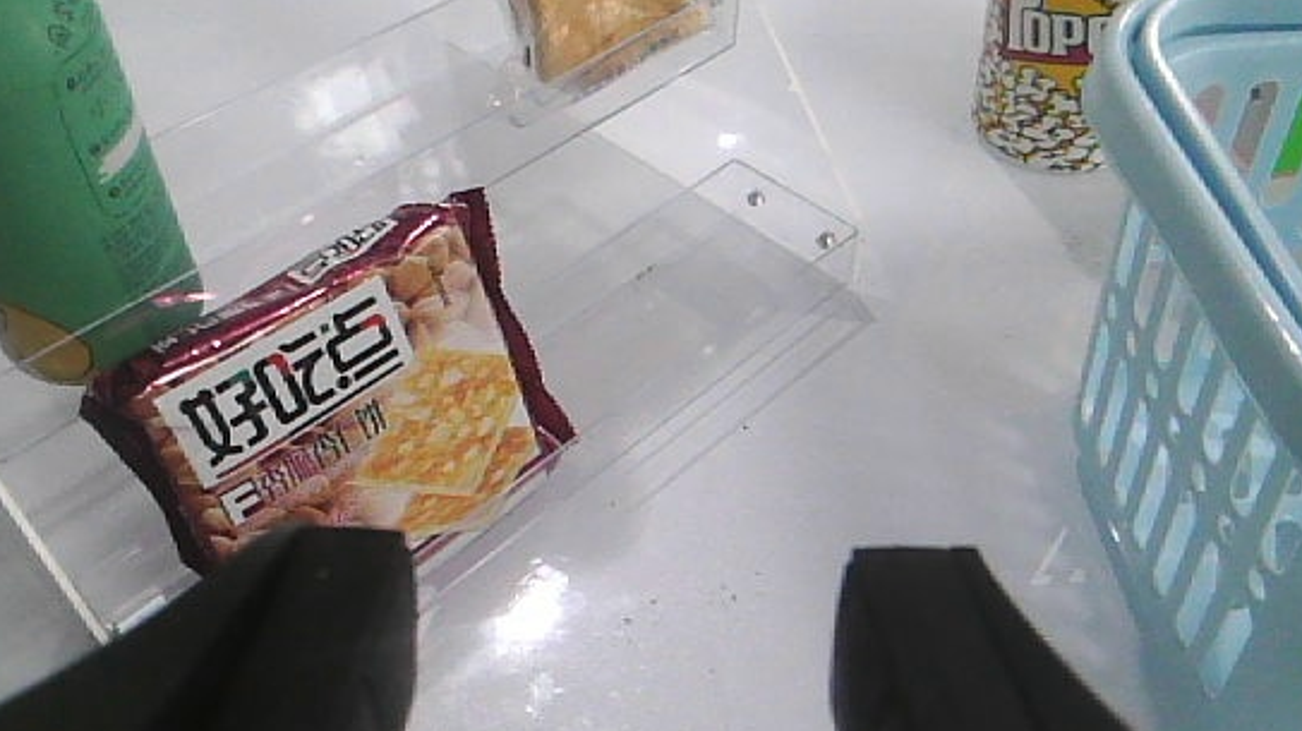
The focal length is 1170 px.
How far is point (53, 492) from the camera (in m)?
0.482
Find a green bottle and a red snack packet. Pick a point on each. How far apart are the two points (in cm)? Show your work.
Green bottle: at (3, 104), depth ≈ 31.1 cm
Red snack packet: at (365, 391), depth ≈ 39.2 cm
Difference across the image ≈ 10.9 cm
Depth difference = 39.2 - 31.1 = 8.1 cm
Straight-line distance = √(difference across the image² + depth difference²) = √(10.9² + 8.1²) = 13.6 cm
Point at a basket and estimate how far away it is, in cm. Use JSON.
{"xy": [1245, 375], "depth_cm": 28.5}
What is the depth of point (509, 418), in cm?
44.0
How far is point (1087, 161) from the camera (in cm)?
60.6
